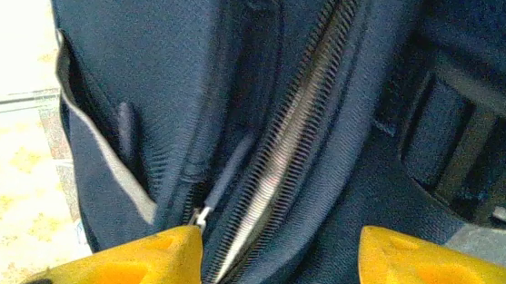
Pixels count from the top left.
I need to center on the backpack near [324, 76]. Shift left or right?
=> right
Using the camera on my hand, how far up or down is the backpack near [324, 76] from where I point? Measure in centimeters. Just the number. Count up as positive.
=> 3.9
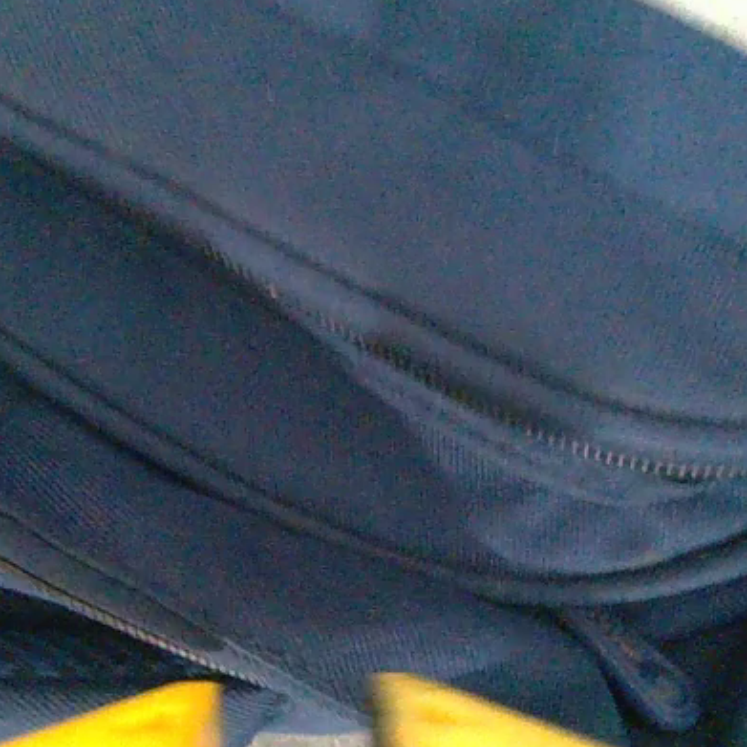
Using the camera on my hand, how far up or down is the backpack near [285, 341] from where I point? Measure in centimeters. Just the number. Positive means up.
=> 3.3
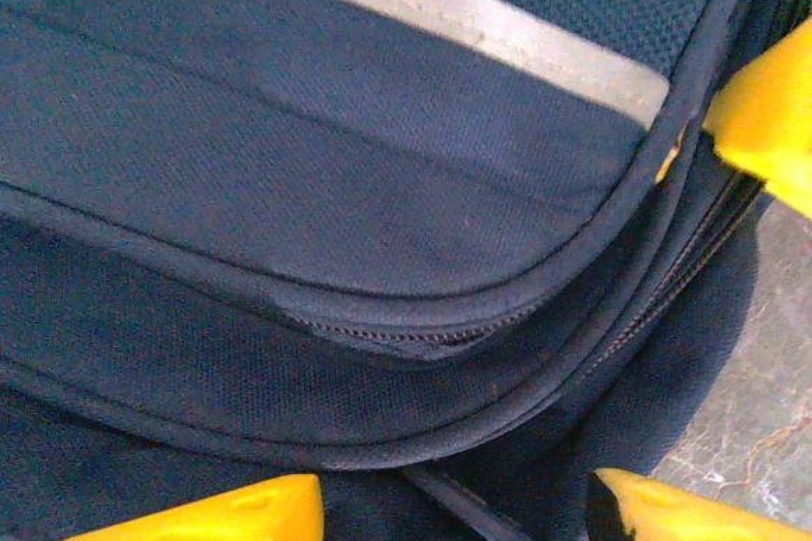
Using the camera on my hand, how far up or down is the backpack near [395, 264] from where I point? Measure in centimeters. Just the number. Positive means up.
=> 3.7
